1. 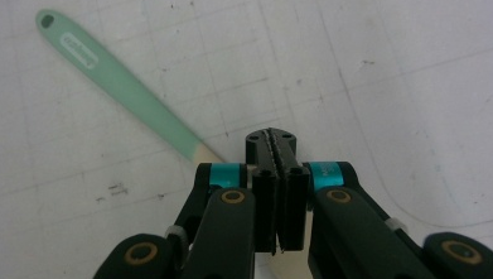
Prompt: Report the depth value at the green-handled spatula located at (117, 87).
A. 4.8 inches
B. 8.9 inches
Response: A

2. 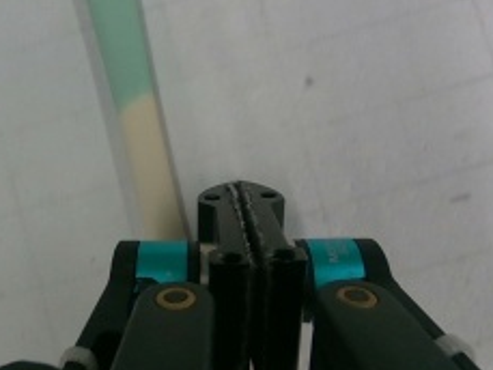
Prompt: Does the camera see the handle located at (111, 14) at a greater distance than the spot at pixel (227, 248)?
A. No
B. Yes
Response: B

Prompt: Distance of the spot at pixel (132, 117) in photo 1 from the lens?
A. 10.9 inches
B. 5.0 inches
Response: B

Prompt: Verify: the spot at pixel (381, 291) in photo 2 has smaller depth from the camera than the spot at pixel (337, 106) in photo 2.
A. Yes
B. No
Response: A

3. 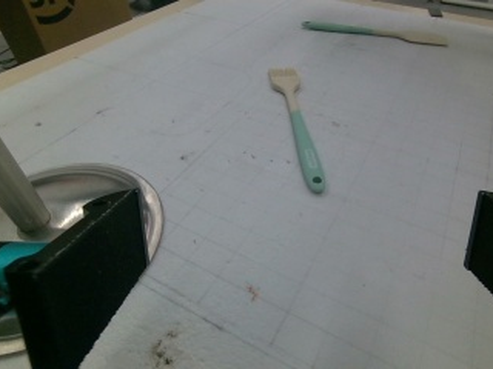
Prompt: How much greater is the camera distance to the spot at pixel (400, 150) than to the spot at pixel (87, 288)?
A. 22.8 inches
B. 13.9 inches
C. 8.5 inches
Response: C

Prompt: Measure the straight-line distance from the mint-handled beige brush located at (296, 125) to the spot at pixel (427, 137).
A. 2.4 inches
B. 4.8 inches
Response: B

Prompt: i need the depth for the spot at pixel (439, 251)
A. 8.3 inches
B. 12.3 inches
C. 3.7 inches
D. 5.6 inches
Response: A

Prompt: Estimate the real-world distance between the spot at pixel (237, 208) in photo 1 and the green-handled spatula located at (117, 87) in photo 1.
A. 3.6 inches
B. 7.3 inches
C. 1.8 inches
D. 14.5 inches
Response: A

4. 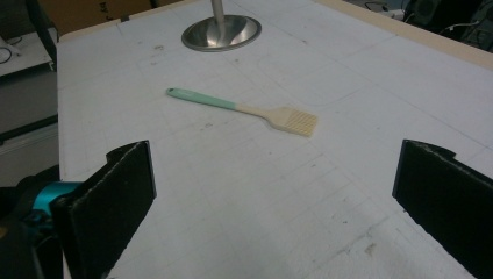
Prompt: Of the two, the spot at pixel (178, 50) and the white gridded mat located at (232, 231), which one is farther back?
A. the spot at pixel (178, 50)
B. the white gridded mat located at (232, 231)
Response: A

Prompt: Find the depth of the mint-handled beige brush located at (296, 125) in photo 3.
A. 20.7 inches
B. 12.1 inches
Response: B

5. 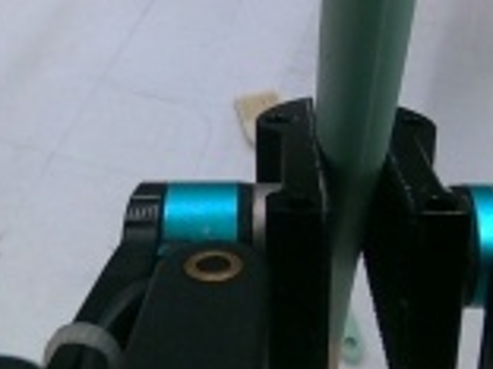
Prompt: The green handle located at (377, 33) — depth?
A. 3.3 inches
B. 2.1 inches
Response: A

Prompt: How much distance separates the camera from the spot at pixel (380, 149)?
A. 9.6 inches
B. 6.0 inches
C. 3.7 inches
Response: C

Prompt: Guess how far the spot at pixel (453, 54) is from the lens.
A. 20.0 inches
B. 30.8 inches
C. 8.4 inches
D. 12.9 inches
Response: A

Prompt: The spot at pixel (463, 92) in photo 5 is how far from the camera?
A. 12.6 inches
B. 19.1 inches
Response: B

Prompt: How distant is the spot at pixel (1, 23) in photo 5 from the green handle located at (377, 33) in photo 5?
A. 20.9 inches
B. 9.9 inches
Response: A

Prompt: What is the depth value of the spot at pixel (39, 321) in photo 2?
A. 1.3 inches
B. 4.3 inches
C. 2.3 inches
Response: B

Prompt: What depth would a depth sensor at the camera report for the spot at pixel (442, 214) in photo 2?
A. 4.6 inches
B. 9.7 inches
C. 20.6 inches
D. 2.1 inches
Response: A

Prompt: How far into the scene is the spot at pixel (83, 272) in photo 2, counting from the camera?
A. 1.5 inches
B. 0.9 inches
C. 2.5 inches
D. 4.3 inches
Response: D

